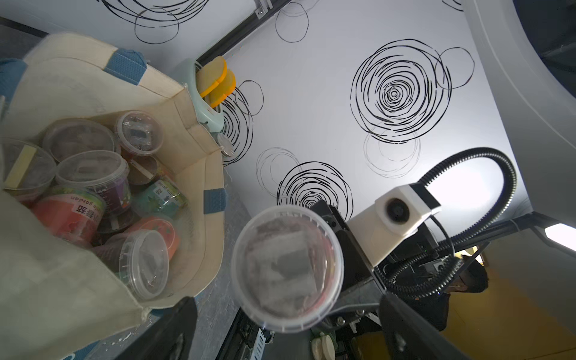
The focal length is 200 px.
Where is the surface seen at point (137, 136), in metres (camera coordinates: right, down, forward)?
(-0.237, -0.068, 0.322)

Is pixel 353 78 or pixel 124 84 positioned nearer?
pixel 124 84

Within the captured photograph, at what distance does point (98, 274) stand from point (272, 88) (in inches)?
28.97

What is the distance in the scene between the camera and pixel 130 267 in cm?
18.5

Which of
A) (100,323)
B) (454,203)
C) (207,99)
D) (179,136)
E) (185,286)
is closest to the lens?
(100,323)

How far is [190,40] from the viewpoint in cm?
68.7

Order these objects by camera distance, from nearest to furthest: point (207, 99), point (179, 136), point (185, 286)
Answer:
1. point (185, 286)
2. point (179, 136)
3. point (207, 99)

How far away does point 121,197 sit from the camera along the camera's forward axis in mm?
282

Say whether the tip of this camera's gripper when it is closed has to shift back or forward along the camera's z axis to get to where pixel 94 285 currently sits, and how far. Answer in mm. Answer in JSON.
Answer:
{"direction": "forward", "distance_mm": 41}

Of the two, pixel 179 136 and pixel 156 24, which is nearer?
pixel 179 136

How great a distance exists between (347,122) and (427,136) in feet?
0.87

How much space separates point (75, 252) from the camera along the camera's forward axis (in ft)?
0.41

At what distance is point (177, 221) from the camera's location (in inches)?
13.31

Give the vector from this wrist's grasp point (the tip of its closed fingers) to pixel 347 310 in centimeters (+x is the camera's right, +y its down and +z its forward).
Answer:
(5.1, 5.0, 7.4)

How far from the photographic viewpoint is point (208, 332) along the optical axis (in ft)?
1.46

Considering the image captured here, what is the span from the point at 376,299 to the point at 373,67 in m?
0.70

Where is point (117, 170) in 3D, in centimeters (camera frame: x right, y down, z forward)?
(-21.7, -1.4, 25.9)

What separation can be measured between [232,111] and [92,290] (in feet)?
2.46

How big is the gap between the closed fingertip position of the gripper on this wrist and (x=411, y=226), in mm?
130

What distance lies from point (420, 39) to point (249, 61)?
0.56 metres

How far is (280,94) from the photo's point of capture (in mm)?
755

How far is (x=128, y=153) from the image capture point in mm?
332

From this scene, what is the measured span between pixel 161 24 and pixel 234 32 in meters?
0.24

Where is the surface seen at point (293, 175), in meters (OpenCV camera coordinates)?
(0.030, -0.024, 0.820)

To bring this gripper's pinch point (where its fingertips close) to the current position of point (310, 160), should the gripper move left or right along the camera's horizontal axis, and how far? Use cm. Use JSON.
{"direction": "right", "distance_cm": 9.6}

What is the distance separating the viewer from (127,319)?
14.6 cm

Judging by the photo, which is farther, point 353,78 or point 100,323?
point 353,78
